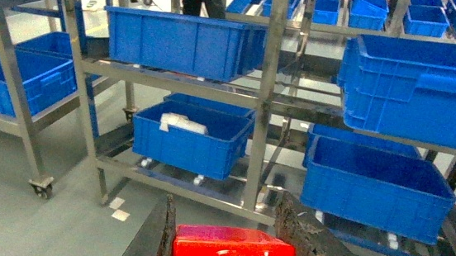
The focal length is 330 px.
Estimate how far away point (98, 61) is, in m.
1.13
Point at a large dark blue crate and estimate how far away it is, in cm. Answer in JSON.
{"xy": [47, 74], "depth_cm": 140.5}
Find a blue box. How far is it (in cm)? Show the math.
Location: (211, 154)
Endpoints: (134, 124), (244, 152)
Apparent size = √((244 - 134)² + (152 - 124)²) = 114 px
Actual size ≈ 45.9 cm
Depth = focal length · actual size / apparent size = 330 · 45.9 / 114 = 132.9 cm
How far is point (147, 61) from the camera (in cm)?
109.5
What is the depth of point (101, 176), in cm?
140.0
